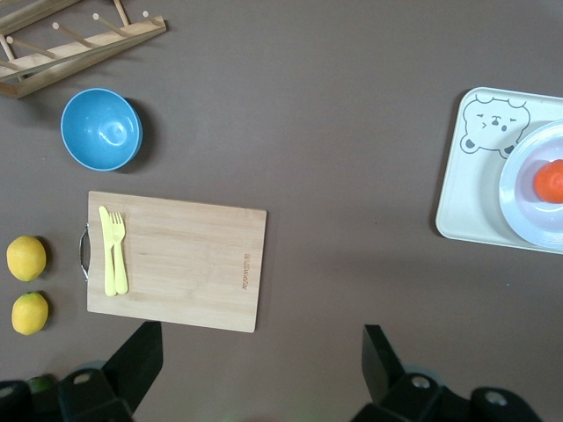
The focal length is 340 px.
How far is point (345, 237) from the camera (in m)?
0.630
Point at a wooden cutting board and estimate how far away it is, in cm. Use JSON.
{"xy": [192, 254], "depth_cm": 63.2}
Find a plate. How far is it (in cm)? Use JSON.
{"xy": [537, 219], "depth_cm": 60.9}
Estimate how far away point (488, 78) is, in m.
0.579
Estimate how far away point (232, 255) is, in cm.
62.9
